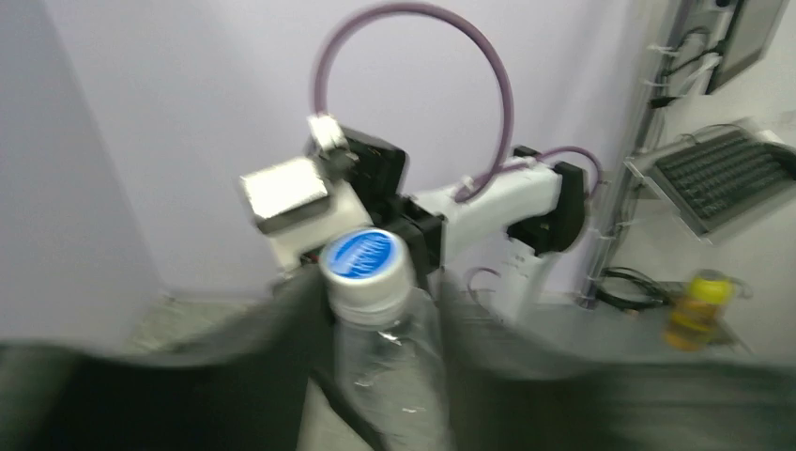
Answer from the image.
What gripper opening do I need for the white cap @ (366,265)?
3.0 cm or so.
